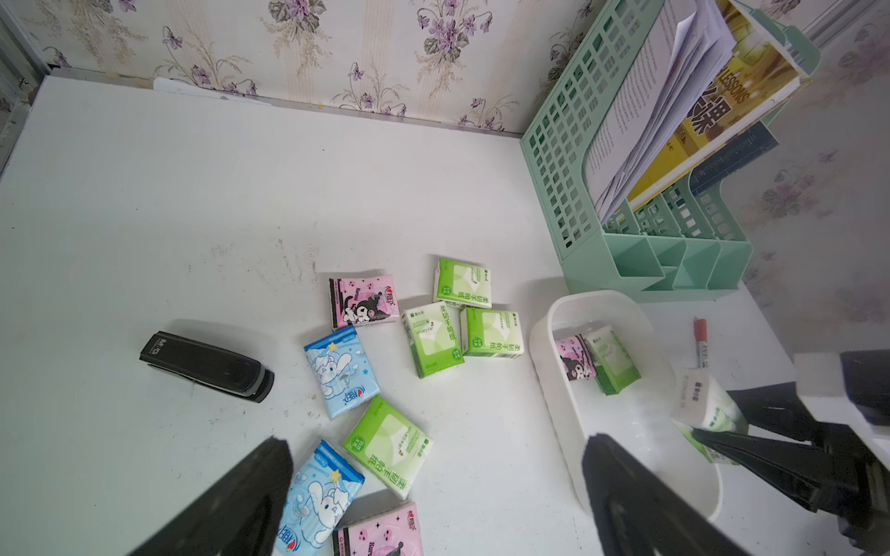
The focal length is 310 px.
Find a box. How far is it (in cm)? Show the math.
Position in the image: (489, 329)
Edge pixels: (460, 331), (521, 334)
Size in the image = √((521 − 460)² + (334 − 331)²) = 61 px
Physical size ≈ 7.7 cm
Depth = focal length × physical size ÷ size in the image = 310 × 7.7 ÷ 61 = 39.1 cm
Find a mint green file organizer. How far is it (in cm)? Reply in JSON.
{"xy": [672, 251], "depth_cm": 48.6}
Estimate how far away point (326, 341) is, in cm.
32.5
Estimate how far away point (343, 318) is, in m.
0.34
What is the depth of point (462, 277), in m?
0.40
